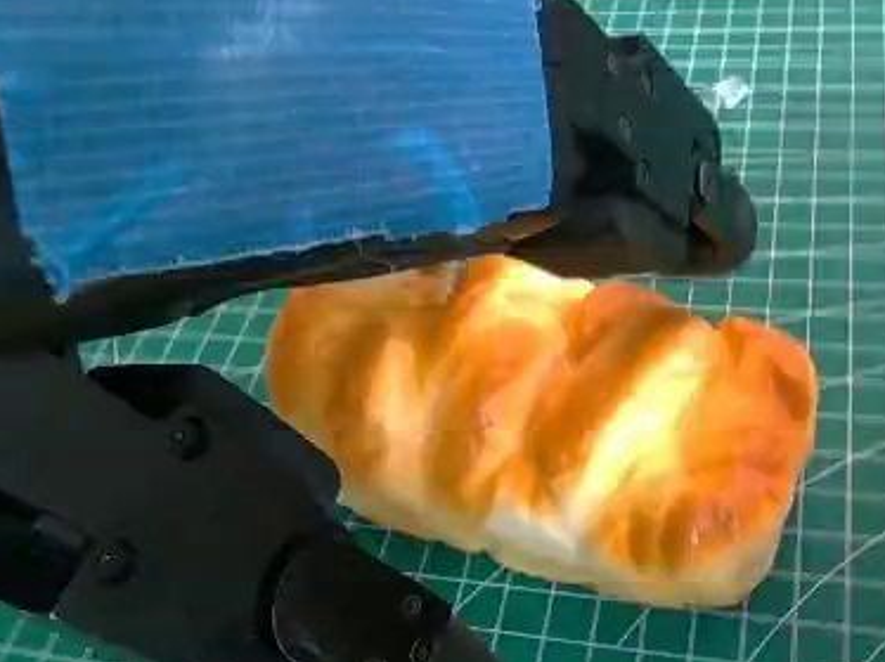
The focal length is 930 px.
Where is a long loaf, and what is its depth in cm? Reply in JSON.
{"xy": [557, 424], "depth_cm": 16.9}
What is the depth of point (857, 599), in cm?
18.5
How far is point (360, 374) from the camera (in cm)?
18.0
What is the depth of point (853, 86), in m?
0.277
